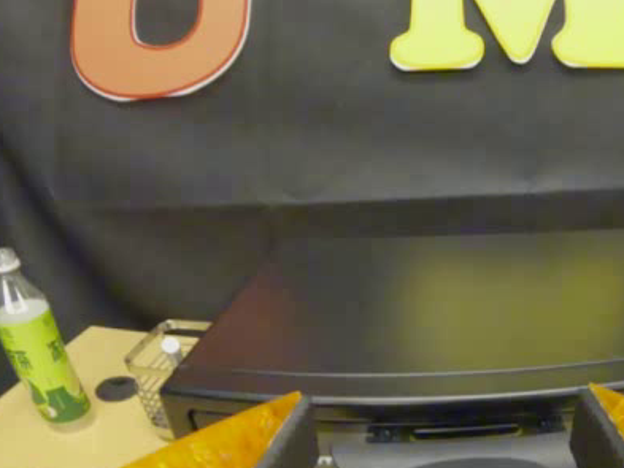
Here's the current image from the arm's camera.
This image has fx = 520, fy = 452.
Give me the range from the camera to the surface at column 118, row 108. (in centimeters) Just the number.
64.2
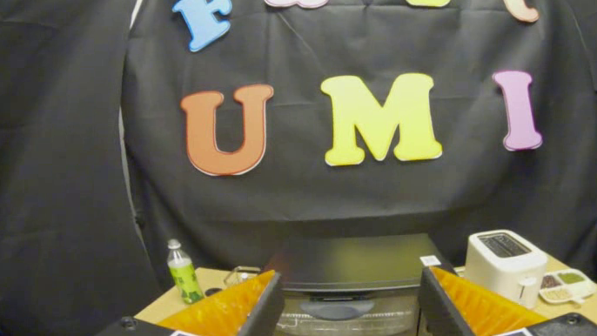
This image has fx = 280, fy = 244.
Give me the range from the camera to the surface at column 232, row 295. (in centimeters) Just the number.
11.9
